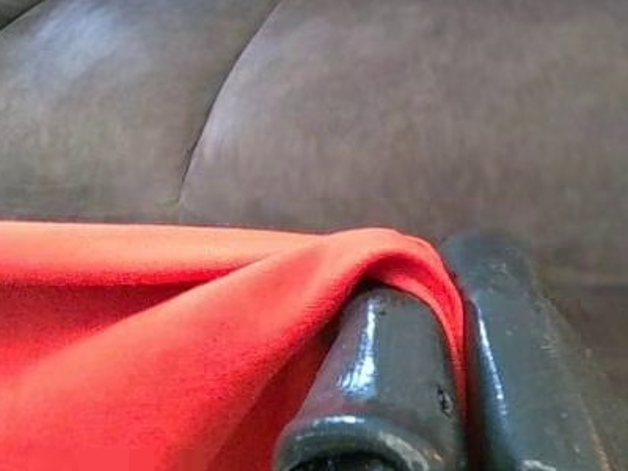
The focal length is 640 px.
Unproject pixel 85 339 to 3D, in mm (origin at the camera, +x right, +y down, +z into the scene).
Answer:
(-36, 17, 102)

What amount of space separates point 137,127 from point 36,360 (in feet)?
1.98

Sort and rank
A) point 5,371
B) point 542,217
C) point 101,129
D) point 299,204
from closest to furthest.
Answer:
point 5,371, point 542,217, point 299,204, point 101,129

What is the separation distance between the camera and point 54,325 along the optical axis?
4.35 inches

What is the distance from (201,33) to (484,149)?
399 mm

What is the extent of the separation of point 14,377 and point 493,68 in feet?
1.66

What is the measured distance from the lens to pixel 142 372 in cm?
9.0

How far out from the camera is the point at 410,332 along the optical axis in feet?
0.21

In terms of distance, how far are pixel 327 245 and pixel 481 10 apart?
0.59 m

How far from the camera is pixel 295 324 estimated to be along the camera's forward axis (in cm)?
7.5

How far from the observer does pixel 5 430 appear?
0.394ft

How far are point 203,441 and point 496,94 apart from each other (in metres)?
0.49

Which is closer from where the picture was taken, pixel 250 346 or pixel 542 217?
pixel 250 346

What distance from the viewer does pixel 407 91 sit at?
56.2cm

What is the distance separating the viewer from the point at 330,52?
0.63 m

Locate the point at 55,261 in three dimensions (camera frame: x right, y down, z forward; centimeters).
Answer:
(-4.1, 0.4, 10.1)

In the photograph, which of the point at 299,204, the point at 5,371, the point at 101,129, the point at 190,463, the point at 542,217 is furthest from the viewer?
the point at 101,129

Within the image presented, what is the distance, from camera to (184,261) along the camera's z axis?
9.0cm

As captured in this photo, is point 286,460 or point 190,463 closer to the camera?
point 286,460

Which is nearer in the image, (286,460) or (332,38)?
(286,460)

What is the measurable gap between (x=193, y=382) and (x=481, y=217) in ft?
1.46

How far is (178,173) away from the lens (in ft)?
2.13

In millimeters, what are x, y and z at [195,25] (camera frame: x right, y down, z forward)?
(-143, -253, 761)
